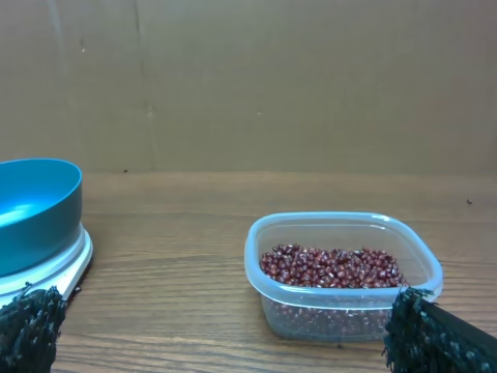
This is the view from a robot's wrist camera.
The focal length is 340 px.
To center on the bowl at [9, 226], the arm must translate left.
The axial distance from the jaws to the bowl at [9, 226] is 17.5 centimeters.
